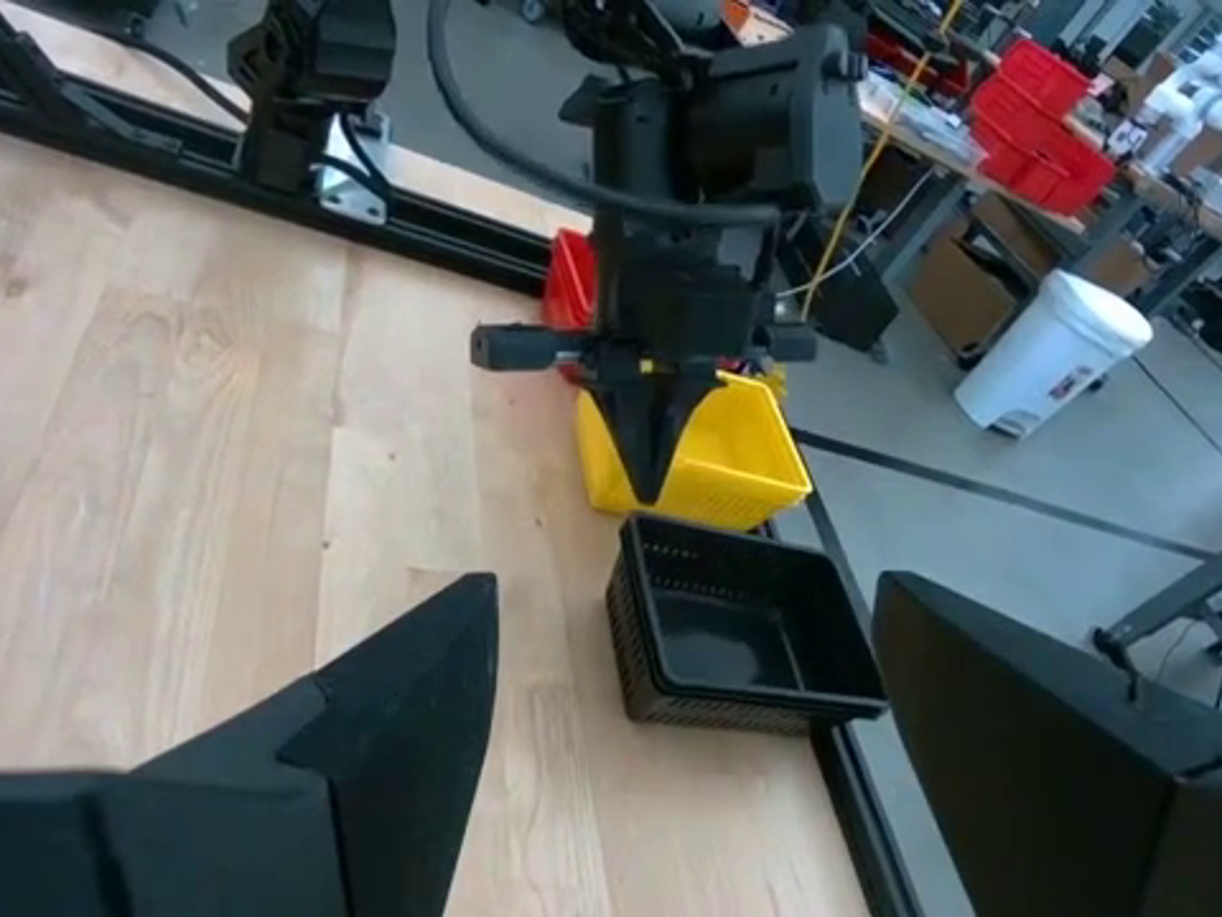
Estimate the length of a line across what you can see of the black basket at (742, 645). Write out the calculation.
Actual size ≈ 11.6 cm
Edges: (737, 727), (755, 539)
Size in pixels = √((755 − 737)² + (727 − 539)²) = 189 px
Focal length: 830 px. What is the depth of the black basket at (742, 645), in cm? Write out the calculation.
Distance = focal length × actual size / size in pixels = 830 × 11.6 / 189 = 50.9 cm
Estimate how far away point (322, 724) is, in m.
0.065
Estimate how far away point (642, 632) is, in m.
0.428
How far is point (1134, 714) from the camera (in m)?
0.066
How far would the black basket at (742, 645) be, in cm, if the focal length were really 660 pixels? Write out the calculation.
Distance = focal length × actual size / size in pixels = 660 × 11.6 / 189 = 40.5 cm
